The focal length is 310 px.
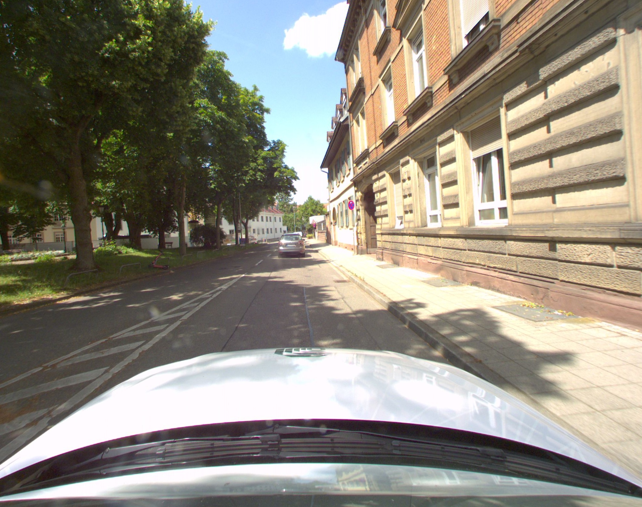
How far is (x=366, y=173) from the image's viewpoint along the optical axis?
15.0m

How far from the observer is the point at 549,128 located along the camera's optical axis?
16.1ft

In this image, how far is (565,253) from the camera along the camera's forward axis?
4851 millimetres

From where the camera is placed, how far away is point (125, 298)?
8578 millimetres

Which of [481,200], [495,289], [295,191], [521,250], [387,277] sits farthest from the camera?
[295,191]

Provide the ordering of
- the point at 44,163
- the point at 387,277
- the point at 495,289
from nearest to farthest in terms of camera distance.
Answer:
1. the point at 495,289
2. the point at 387,277
3. the point at 44,163

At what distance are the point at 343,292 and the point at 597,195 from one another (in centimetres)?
520

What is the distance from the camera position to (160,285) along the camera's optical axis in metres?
10.6

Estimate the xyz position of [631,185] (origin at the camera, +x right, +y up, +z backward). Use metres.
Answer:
(3.59, 0.80, -3.88)

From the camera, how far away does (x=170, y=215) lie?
39486mm

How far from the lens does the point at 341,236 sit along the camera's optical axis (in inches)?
1010

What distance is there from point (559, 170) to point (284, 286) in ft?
21.7

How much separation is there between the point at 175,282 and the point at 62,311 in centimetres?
418

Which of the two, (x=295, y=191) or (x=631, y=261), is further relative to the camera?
(x=295, y=191)

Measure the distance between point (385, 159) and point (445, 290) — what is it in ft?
22.5

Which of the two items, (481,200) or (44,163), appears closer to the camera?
(481,200)

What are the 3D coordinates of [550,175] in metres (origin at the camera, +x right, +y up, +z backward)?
(3.46, 1.18, -4.95)

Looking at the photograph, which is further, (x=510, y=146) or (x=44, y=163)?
(x=44, y=163)

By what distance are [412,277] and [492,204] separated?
2985mm

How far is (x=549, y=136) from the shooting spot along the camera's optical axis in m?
4.95

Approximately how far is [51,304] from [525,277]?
11.5 m

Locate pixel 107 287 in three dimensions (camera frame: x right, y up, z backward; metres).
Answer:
(-7.80, -1.22, -10.79)

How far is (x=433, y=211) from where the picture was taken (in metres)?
9.97
